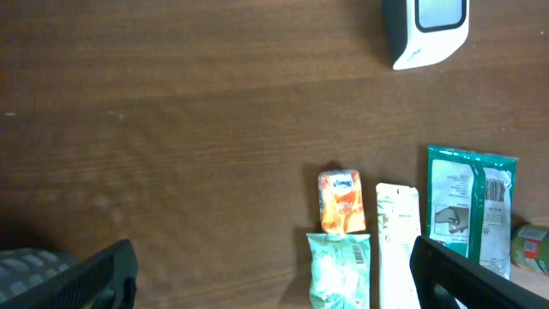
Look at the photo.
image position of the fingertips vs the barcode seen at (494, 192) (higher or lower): Lower.
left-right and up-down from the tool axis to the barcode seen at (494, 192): 12.3 inches to the right, 5.8 inches down.
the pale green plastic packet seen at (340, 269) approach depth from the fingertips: 6.6 inches.
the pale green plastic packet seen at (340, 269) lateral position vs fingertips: 3.1 inches to the right.
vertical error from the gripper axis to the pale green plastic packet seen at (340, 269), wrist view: 7.8 inches down.
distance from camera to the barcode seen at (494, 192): 15.4 inches.
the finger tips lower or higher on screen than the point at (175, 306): Higher.
